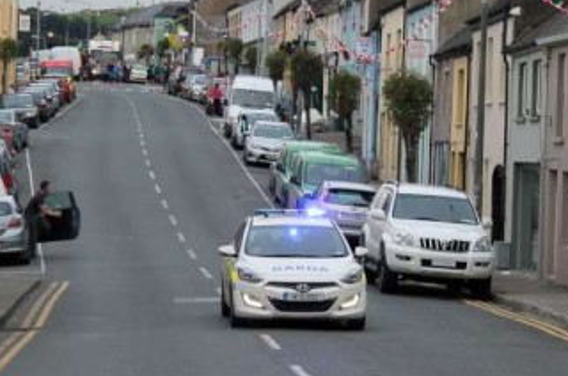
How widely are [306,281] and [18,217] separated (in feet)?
51.2

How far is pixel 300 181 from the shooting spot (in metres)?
49.7

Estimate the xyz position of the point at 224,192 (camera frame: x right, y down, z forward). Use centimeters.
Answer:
(-207, 15, 5989)

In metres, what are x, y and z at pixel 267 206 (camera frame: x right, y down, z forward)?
(-0.55, 0.61, 56.71)

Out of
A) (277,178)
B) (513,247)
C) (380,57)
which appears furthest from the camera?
(380,57)

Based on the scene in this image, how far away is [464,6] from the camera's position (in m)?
57.3

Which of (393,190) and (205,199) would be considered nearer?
(393,190)

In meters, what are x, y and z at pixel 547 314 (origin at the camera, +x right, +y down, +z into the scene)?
(4.56, 2.20, 30.07)

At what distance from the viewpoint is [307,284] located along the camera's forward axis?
2474 cm

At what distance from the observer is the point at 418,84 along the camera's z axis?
52493 mm

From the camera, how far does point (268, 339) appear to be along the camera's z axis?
2335 centimetres

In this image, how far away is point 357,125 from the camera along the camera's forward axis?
8019 centimetres

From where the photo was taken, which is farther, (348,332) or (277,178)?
(277,178)

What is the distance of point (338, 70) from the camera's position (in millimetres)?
75415

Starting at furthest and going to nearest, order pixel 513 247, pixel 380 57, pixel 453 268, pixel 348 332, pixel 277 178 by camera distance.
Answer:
1. pixel 380 57
2. pixel 277 178
3. pixel 513 247
4. pixel 453 268
5. pixel 348 332

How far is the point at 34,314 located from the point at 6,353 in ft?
21.0

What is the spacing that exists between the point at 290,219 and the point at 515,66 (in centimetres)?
1855

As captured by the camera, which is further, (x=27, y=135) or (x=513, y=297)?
(x=27, y=135)

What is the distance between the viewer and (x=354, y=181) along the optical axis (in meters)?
48.4

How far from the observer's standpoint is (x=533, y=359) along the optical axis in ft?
72.8

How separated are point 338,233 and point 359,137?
52.1m

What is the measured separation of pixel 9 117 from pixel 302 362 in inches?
1900

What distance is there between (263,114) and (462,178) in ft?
87.6
